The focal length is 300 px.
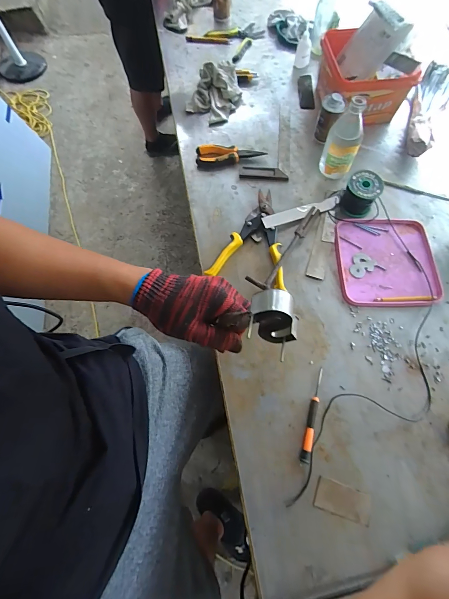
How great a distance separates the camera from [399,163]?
66.9 centimetres

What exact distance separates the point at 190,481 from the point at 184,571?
2.157 ft

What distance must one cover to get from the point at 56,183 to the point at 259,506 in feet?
5.81

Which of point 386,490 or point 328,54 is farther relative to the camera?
point 328,54

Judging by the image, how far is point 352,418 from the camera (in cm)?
49.6

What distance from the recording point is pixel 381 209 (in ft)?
2.01

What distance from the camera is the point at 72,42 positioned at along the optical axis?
6.714 ft

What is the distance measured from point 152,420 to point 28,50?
268.2cm

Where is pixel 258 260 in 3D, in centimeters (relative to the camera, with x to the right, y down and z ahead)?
(7.0, -8.0, 59.6)

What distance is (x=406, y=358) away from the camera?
0.52 m

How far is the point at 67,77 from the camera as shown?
6.234 feet

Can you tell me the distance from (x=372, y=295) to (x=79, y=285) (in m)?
0.49

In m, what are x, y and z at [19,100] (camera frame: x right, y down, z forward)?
(-1.261, -1.240, 1.895)

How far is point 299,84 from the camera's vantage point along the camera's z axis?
30.27 inches

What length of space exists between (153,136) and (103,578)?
1723mm

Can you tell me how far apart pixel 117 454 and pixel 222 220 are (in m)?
0.45

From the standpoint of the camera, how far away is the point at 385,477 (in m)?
0.46

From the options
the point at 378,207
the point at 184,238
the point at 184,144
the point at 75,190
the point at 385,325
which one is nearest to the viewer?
the point at 385,325

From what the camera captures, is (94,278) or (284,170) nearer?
(94,278)

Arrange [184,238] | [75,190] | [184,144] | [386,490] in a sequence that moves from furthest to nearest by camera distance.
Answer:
1. [75,190]
2. [184,238]
3. [184,144]
4. [386,490]

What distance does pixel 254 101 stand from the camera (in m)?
0.76

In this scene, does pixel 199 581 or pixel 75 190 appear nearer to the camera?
pixel 199 581

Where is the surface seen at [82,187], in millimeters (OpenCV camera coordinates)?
(-755, -610, 1651)
